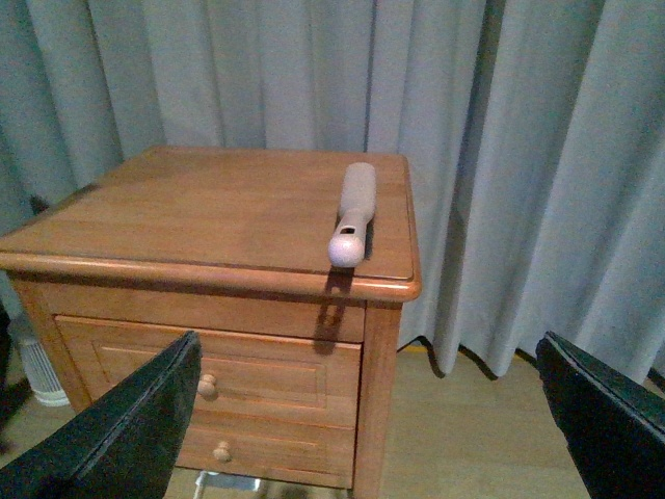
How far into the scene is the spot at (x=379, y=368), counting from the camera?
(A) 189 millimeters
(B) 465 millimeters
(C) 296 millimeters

(B)

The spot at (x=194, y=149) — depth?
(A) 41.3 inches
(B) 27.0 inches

(B)

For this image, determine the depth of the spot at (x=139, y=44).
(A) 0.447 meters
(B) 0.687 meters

(B)

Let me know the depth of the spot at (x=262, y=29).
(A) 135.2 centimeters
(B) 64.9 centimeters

(B)

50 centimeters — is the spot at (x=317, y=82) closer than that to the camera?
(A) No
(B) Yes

(A)

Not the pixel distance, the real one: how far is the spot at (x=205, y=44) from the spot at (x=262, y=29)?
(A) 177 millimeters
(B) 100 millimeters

(B)

